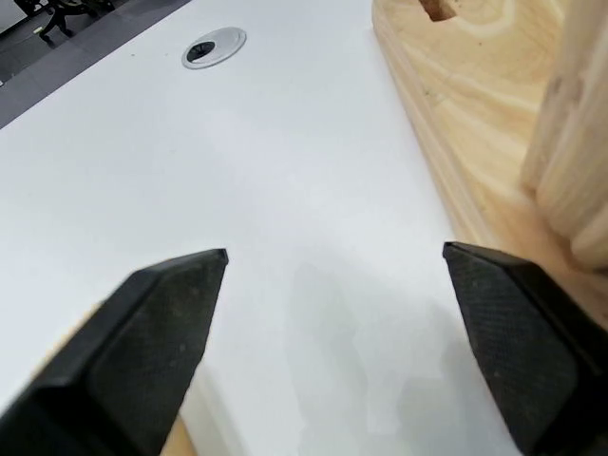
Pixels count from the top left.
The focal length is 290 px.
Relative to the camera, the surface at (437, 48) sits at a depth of 17.8 cm.
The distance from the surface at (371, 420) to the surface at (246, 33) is 35.9 cm.
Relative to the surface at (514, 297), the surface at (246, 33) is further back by 23.8 cm.
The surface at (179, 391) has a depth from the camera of 7.2 cm.
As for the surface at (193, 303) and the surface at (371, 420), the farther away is the surface at (371, 420).
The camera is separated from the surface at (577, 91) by 9.5 cm.
